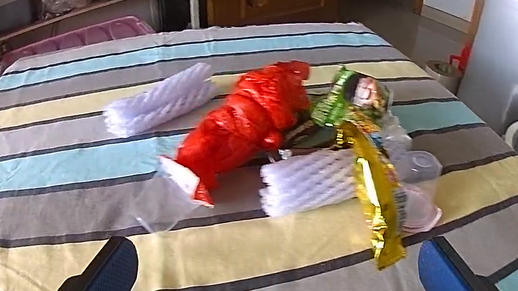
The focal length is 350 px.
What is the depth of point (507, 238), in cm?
20.9
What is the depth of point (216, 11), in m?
1.283
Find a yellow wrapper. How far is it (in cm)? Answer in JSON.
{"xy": [378, 191], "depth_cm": 20.0}
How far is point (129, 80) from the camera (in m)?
0.368
